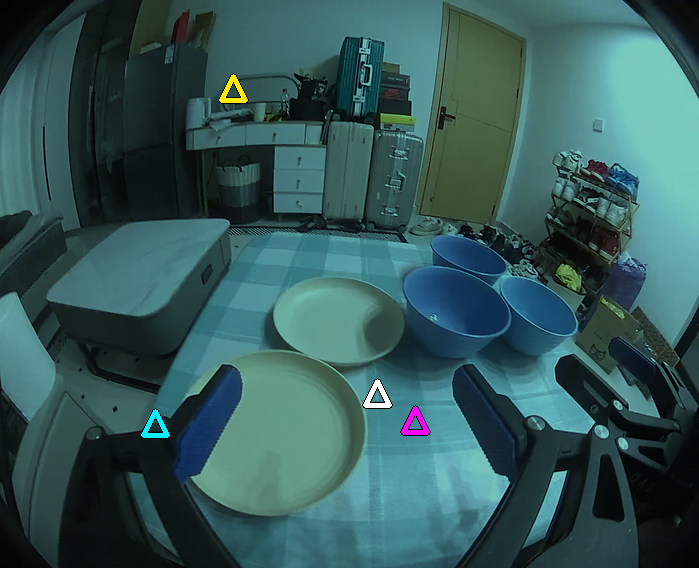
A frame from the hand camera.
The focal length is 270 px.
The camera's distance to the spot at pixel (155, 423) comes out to 0.061 m.
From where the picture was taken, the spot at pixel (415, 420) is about 0.286 m away.
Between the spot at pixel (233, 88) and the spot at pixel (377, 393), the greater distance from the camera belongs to the spot at pixel (233, 88).
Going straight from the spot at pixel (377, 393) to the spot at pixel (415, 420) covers 0.059 m.
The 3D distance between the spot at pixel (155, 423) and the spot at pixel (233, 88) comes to 2.381 m.
